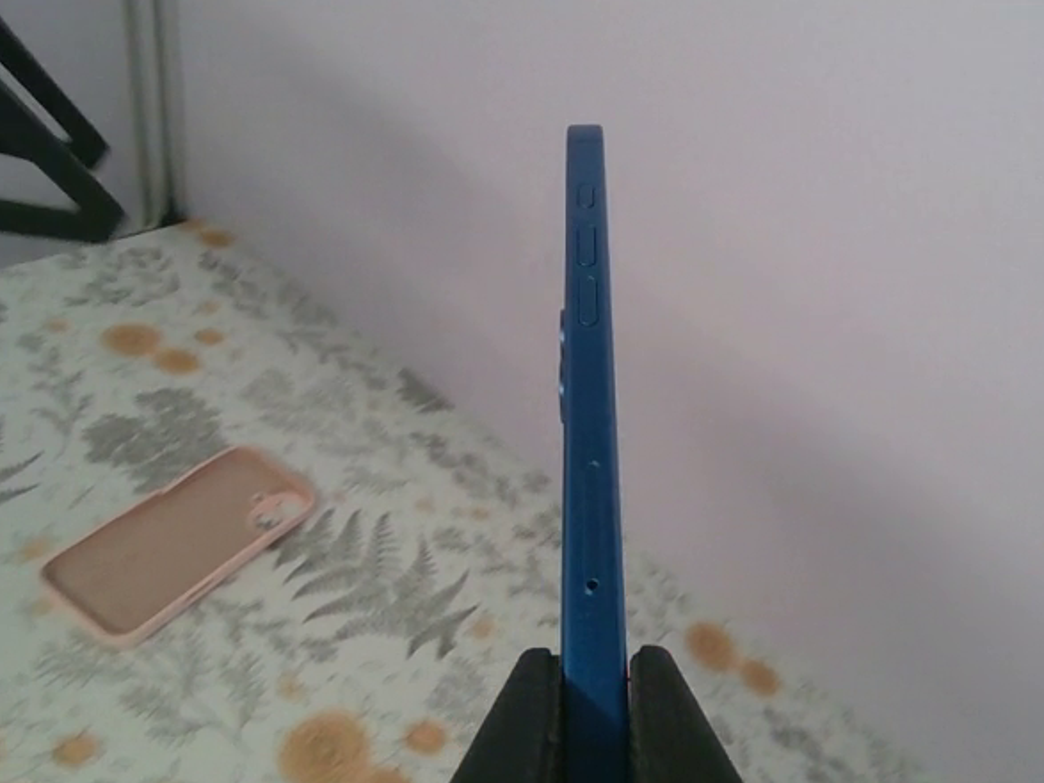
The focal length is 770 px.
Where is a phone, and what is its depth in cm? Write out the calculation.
Position in the image: (155, 559)
Opposite edges: (74, 614), (290, 470)
Size in pixels = √((290 - 74)² + (614 - 470)²) = 260 px
Physical size ≈ 15.3 cm
Distance = focal length · physical size / size in pixels = 770 · 15.3 / 260 = 45.3 cm
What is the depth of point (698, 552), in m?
0.561
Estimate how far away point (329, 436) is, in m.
0.578
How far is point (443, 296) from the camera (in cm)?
59.9
